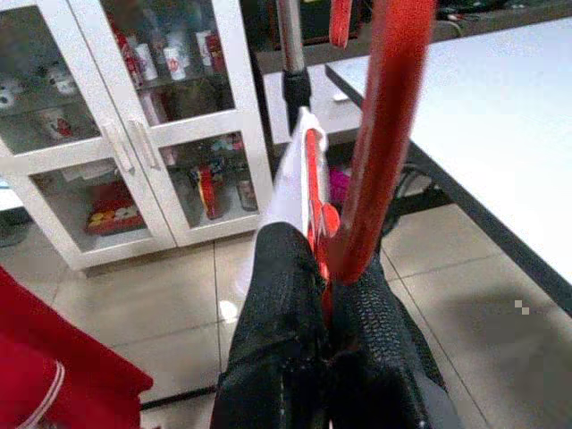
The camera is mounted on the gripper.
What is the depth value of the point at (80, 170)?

39.4 in.

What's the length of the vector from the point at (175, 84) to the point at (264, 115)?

9.4 in.

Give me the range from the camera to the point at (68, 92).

35.4 in.

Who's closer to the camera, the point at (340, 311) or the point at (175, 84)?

The point at (340, 311).

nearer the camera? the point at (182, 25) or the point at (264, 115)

The point at (182, 25).

